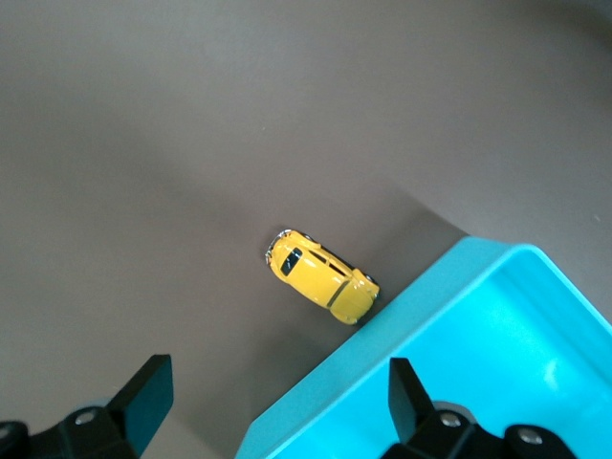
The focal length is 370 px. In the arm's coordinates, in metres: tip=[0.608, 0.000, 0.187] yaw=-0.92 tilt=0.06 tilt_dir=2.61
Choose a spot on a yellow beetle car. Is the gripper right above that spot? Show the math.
Yellow beetle car: at (300, 262)
Spot straight below the gripper: (305, 272)
Gap right in the image ≈ -0.003 m
Gap up in the image ≈ 0.009 m
Image right, in the arm's axes = (cos(yaw), sin(yaw)) = (cos(-0.92), sin(-0.92)) = (0.606, -0.796)
Image up, in the arm's axes = (-sin(yaw), cos(yaw)) = (0.796, 0.606)
Move = gap right × image right + gap up × image up = -0.003 × (0.606, -0.796) + 0.009 × (0.796, 0.606) = (0.005, 0.008) m
Goal = tip + move = (0.608, 0.000) + (0.005, 0.008) = (0.613, 0.008) m
Distance to move = √(0.005² + 0.008²) = 0.009 m
Lined up (within 0.02 m)? 0.009 < 0.02, so yes
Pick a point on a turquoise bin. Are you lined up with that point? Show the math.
Turquoise bin: at (500, 337)
Spot straight below the gripper: (305, 272)
Gap right in the image ≈ 0.188 m
Gap up in the image ≈ -0.073 m
Image right, in the arm's axes = (cos(yaw), sin(yaw)) = (cos(-0.92), sin(-0.92)) = (0.606, -0.796)
Image up, in the arm's axes = (-sin(yaw), cos(yaw)) = (0.796, 0.606)
Move = gap right × image right + gap up × image up = 0.188 × (0.606, -0.796) + (-0.073) × (0.796, 0.606) = (0.056, -0.194) m
Goal = tip + move = (0.608, 0.000) + (0.056, -0.194) = (0.664, -0.194) m
Distance to move = √(0.056² + (-0.194)²) = 0.202 m
Lined up (within 0.02 m)? 0.202 ≥ 0.02, so no
